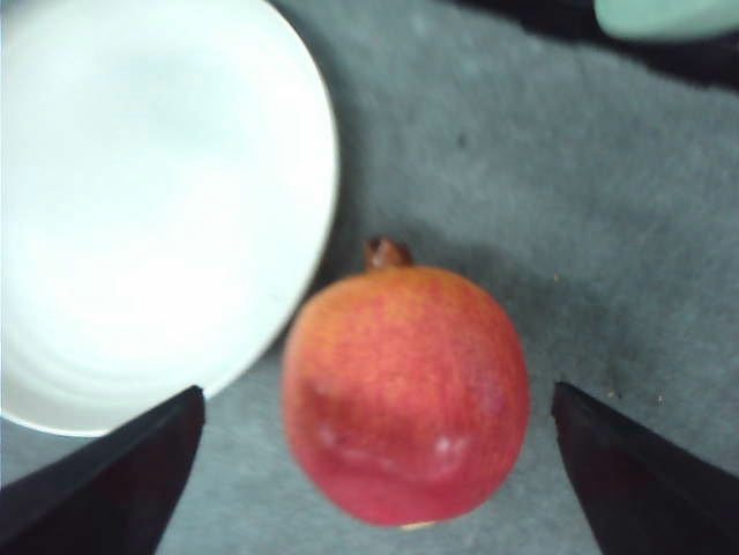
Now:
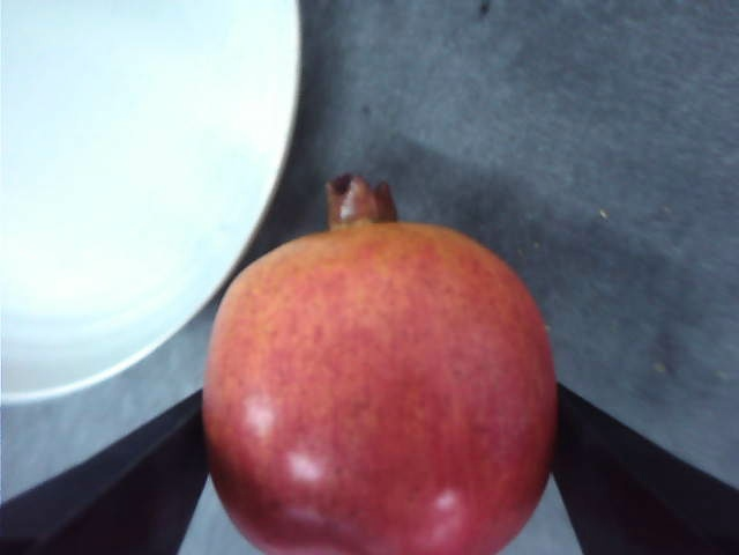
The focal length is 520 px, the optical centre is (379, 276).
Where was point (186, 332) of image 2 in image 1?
[238, 382]
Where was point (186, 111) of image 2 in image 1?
[248, 214]
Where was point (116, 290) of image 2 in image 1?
[185, 349]
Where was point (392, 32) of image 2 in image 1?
[397, 158]
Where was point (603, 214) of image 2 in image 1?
[556, 279]
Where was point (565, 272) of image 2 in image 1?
[532, 322]
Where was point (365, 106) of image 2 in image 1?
[378, 208]
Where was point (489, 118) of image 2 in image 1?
[468, 213]
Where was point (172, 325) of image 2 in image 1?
[233, 369]
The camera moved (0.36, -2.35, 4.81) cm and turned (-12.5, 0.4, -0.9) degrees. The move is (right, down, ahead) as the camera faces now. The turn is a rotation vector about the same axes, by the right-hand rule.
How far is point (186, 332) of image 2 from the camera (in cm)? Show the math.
In image 1: (238, 382)
Lens distortion: small
Corrected for the turn = (238, 382) rotated by (12.5, -0.4, 0.9) degrees = (236, 265)
Parallax in y = 265 − 332 = -67 px
Pixels from centre = 265 − 276 = -11 px
Depth = (focal length × move down − pixels from centre × move ahead) / parallax = (520 × (-2.35) − (-11) × 4.81) / (-67) = (-1222 − (-52.91)) / (-67) = -1169.09 / (-67) = 17.4 cm
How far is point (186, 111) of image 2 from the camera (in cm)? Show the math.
In image 1: (248, 214)
Lens distortion: small
Corrected for the turn = (248, 214) rotated by (12.5, -0.4, 0.9) degrees = (239, 91)
Parallax in x = 239 − 186 = 53 px
Pixels from centre = 239 − 379 = -140 px
Depth = (focal length × move right − pixels from centre × move ahead) / parallax = (520 × 0.36 − (-140) × 4.81) / 53 = (187.2 − (-673.4)) / 53 = 860.6 / 53 = 16.2 cm
